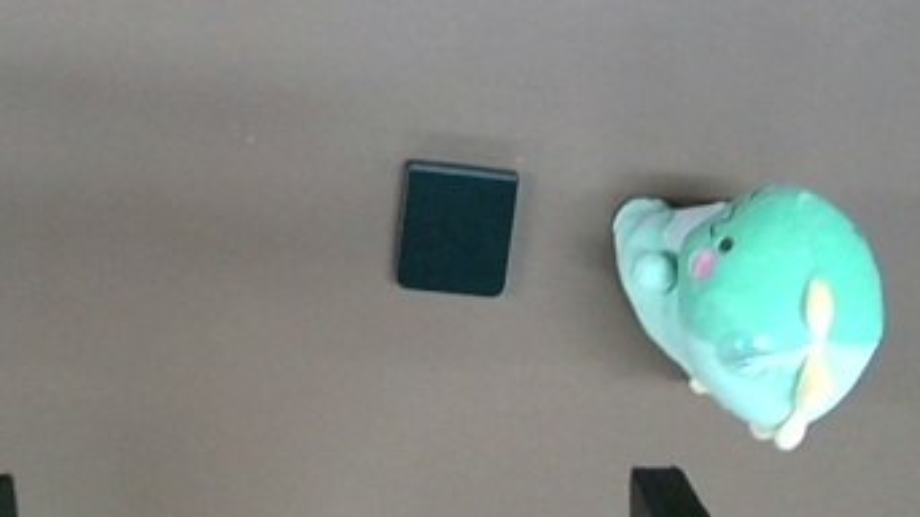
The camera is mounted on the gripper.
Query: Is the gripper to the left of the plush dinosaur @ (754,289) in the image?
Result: yes
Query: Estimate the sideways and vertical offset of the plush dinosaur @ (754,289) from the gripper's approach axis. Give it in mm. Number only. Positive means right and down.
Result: 192, 68
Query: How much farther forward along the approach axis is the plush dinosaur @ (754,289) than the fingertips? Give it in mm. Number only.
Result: 342
